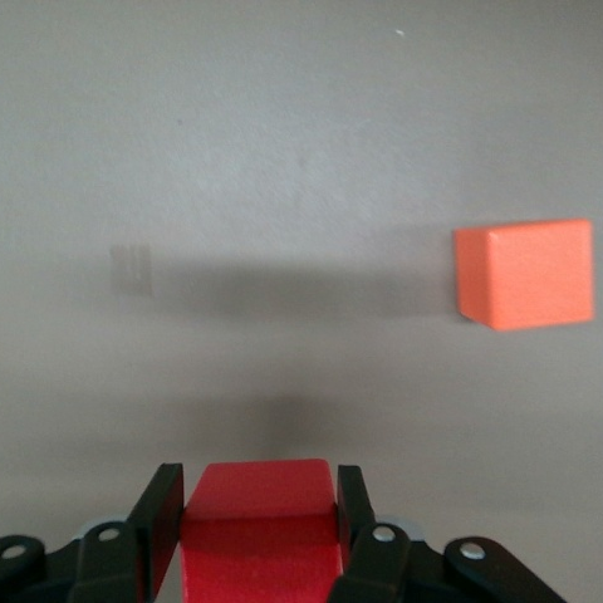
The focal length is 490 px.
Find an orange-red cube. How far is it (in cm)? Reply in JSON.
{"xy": [524, 273], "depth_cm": 23.1}
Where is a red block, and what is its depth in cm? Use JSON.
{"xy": [258, 540], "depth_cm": 14.6}
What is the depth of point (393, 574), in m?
0.098
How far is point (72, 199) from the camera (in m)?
0.270
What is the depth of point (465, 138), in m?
0.268
